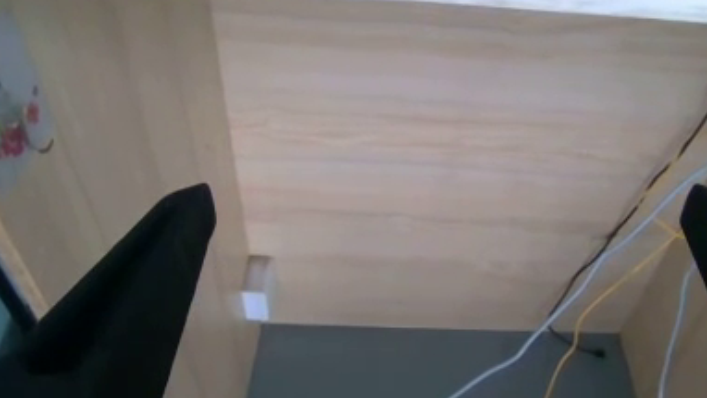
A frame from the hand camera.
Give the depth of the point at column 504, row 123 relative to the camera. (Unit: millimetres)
831 millimetres.
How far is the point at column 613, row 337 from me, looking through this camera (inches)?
44.7 inches.
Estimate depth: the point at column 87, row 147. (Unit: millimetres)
453 millimetres.
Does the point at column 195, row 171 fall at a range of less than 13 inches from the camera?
No.
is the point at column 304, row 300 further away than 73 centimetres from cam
Yes.
